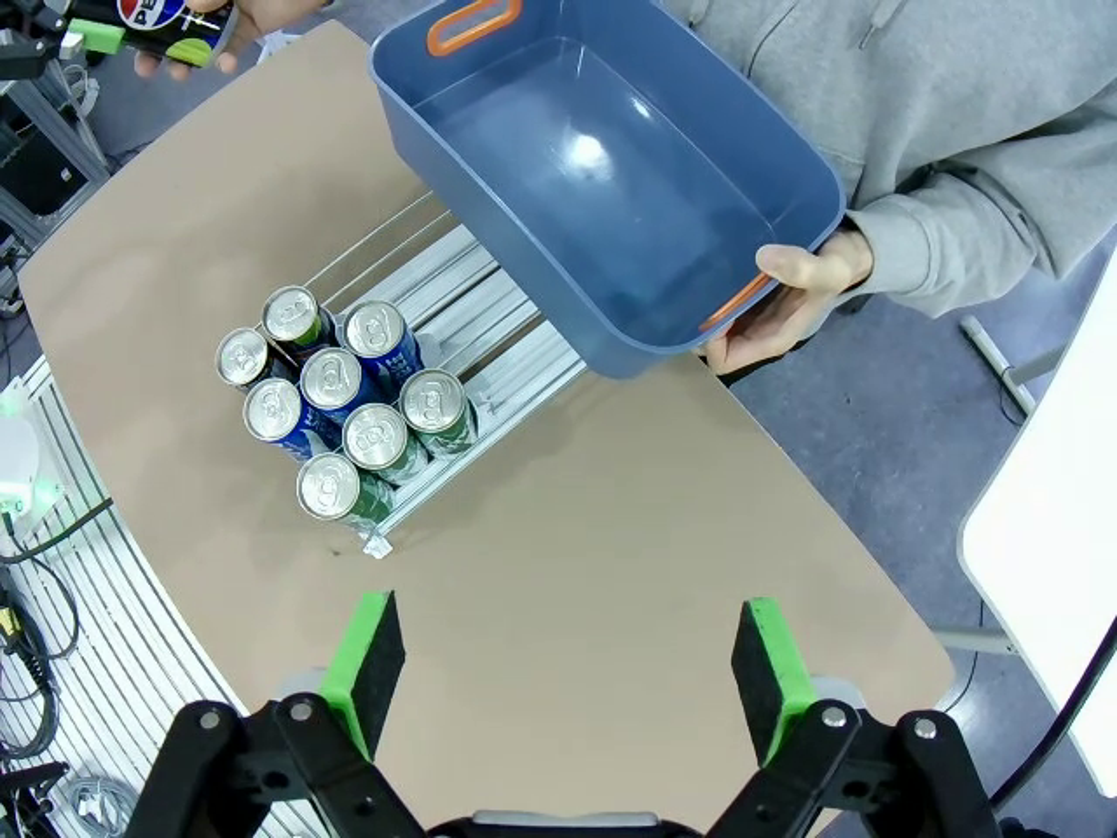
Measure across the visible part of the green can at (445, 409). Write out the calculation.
Real span ≈ 4.9 cm
Opposite edges: (410, 426), (467, 400)
Span in pixels = √((467 − 410)² + (426 − 400)²) = 63 px
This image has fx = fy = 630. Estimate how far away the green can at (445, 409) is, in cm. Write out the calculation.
Depth = focal length × real span ÷ span in pixels = 630 × 4.9 ÷ 63 = 49.0 cm
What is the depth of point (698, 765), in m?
0.561
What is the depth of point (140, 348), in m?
0.621
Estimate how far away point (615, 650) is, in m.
0.583
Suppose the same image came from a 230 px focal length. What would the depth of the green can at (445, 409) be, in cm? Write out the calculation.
Depth = focal length × real span ÷ span in pixels = 230 × 4.9 ÷ 63 = 17.9 cm
